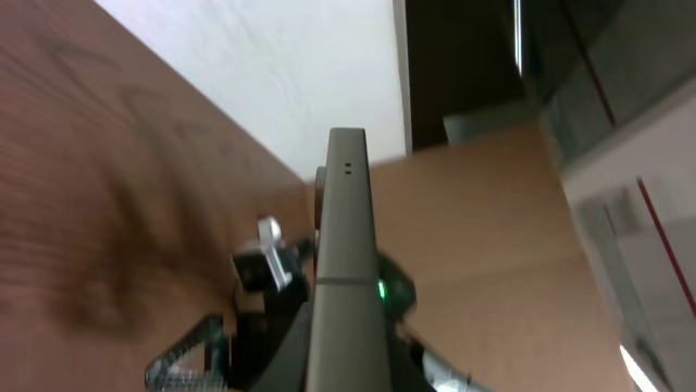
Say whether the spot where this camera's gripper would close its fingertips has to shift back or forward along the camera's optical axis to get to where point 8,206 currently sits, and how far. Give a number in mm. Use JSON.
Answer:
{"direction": "forward", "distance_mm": 178}

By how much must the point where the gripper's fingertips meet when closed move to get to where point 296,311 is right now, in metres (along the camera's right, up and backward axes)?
(-0.046, -0.065, -0.207)

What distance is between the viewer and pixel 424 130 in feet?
3.95

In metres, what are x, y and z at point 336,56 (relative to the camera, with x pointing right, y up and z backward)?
(-0.025, 0.242, -0.608)

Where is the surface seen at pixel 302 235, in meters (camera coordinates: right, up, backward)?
(-0.147, -0.120, -1.084)

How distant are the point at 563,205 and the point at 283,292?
962mm

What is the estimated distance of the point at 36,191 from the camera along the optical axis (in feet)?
0.97

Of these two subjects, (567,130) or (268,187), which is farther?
(567,130)

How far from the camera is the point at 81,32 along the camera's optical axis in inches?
15.07

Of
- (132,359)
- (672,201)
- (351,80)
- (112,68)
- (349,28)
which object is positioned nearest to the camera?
(132,359)

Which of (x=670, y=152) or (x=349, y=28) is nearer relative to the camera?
(x=349, y=28)

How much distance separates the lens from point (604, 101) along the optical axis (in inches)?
107.39

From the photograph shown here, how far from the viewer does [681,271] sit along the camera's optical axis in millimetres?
2894

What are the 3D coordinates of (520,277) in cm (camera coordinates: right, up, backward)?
(47.0, -22.3, -97.6)

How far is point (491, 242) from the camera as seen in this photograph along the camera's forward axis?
100.9cm

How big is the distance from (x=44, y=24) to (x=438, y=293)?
97.2cm

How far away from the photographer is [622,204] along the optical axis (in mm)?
3227

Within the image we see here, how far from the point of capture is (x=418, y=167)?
111.2 centimetres

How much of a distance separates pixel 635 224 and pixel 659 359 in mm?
1117

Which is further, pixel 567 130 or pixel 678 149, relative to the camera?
pixel 567 130

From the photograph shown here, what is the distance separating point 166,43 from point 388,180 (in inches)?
29.44

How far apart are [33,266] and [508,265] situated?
3.289ft

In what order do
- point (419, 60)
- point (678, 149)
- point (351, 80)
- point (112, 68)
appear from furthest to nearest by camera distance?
1. point (678, 149)
2. point (419, 60)
3. point (351, 80)
4. point (112, 68)

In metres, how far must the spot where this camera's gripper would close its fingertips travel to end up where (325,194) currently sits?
0.04

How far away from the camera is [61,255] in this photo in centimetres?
30.5

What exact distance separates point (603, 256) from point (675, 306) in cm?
63.0

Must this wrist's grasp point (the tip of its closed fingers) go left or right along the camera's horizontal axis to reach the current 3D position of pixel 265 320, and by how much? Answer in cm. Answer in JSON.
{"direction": "left", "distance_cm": 7.4}
